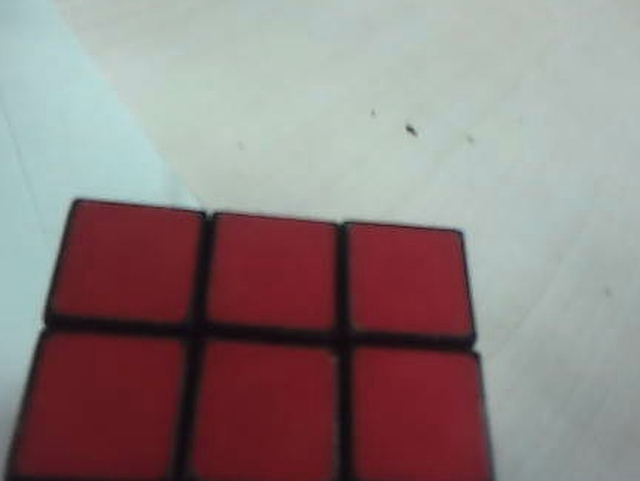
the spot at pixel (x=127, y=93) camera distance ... 20.2 centimetres.
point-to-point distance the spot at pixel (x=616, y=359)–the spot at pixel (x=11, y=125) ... 19.1 centimetres.
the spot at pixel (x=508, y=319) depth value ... 20.6 centimetres.
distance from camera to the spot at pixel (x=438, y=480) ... 8.1 centimetres.
